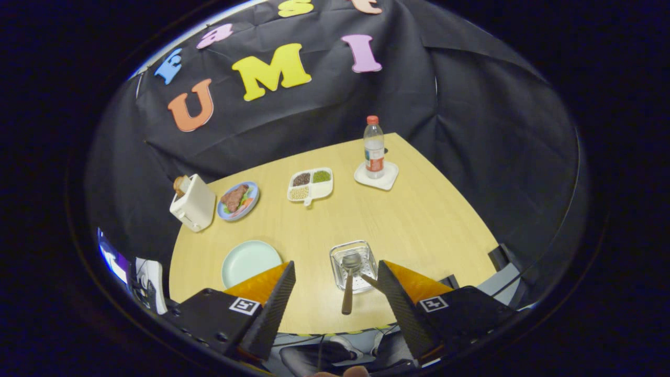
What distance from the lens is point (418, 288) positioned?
84 millimetres

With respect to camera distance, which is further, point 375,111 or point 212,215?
point 375,111

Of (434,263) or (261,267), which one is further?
(261,267)

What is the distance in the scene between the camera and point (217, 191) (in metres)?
0.68

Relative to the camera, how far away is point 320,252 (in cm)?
38.8

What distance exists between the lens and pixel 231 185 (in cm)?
69.7

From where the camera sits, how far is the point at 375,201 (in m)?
0.47

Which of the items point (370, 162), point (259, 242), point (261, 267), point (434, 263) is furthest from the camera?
point (370, 162)

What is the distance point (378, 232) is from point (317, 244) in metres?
0.15

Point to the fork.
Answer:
(370, 281)

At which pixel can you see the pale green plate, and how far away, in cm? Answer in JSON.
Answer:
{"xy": [250, 262], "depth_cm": 37.6}

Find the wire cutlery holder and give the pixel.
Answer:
[354, 266]

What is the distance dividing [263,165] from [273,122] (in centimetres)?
26.1

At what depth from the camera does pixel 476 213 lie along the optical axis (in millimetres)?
353

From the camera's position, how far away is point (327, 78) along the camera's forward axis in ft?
2.08

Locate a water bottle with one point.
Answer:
(373,147)

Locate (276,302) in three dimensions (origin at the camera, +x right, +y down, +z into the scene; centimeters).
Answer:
(-3.9, 7.8, 7.7)

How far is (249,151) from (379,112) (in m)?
0.75

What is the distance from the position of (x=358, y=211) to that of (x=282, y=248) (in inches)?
9.34

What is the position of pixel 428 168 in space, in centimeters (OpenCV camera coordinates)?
(31.1, -9.9, 52.6)

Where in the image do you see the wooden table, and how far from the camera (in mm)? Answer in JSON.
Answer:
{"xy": [419, 220], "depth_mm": 393}

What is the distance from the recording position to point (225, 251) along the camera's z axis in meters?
0.42

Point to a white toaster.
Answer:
(192,202)
